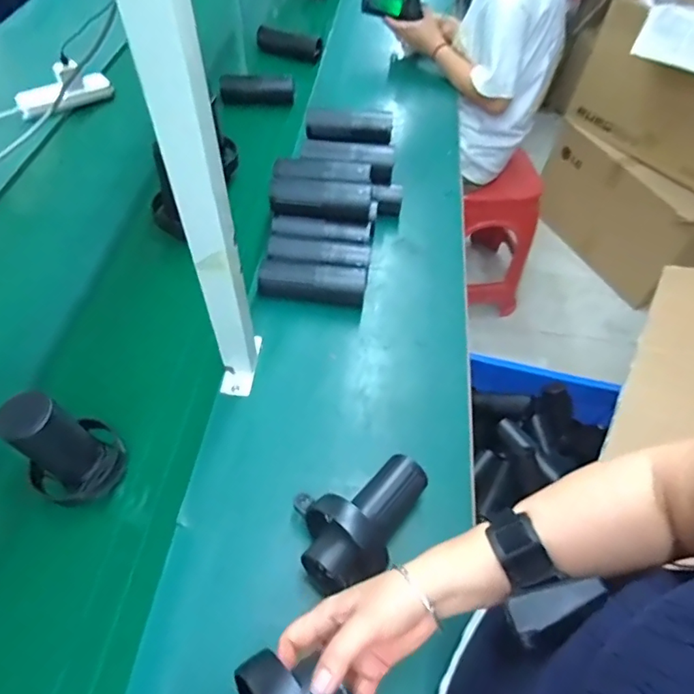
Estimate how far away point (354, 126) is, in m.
0.898
